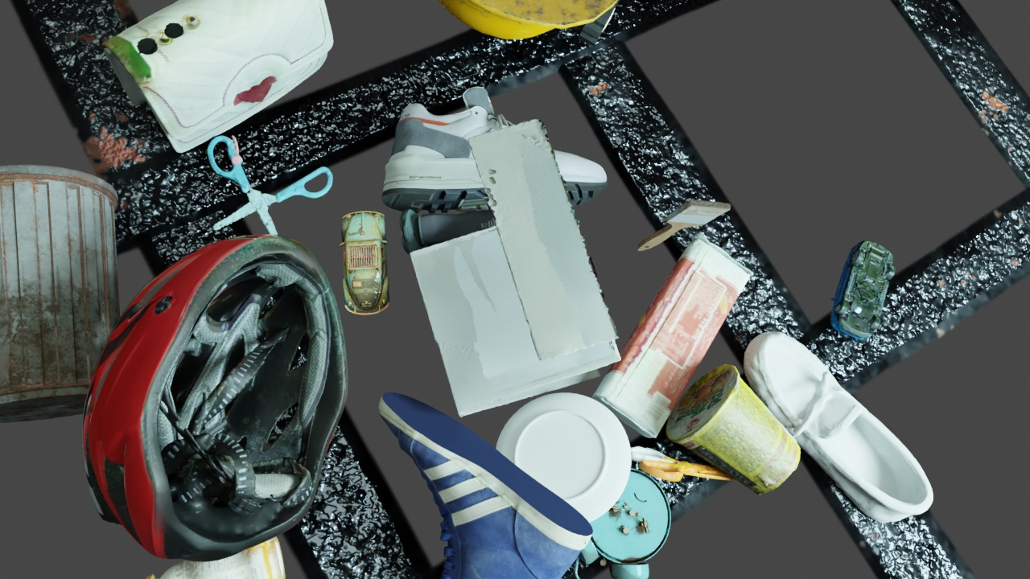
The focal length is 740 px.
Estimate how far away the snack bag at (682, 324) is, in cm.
79.6
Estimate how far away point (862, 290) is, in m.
0.832
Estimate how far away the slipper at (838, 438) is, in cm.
79.2
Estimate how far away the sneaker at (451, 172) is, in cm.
78.6
